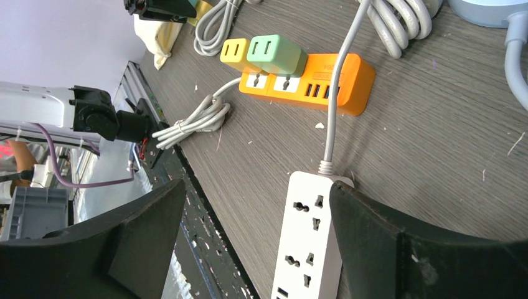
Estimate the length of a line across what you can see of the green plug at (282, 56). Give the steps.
Real size ≈ 5.6 cm
Edges: (250, 47), (305, 63)
Size in pixels = √((305 − 250)² + (63 − 47)²) = 57 px
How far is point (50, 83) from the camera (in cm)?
71.6
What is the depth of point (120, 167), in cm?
69.1
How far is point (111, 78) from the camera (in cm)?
78.8
